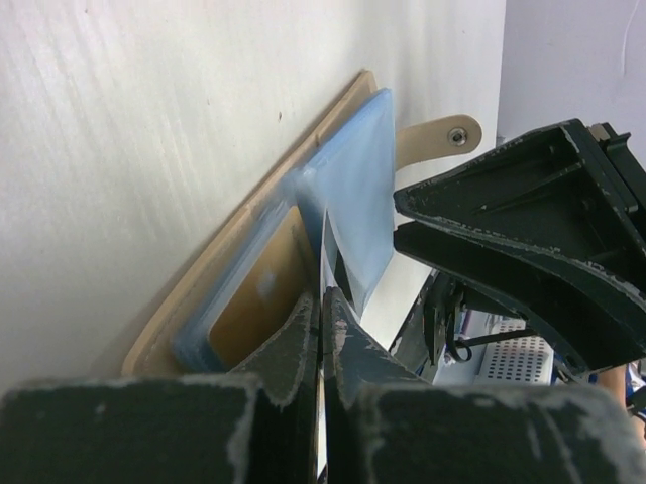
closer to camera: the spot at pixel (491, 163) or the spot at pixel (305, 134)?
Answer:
The spot at pixel (305, 134)
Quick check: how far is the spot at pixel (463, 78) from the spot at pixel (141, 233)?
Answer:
33.4cm
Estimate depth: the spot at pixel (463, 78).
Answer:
36.2cm
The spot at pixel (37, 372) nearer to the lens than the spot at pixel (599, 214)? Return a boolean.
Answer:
True
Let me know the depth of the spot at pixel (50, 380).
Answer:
8.6cm
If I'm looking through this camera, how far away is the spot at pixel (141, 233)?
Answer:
10.0cm
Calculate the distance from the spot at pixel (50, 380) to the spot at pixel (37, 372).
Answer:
0.4cm
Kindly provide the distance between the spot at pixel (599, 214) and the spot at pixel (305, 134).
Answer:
12.9cm
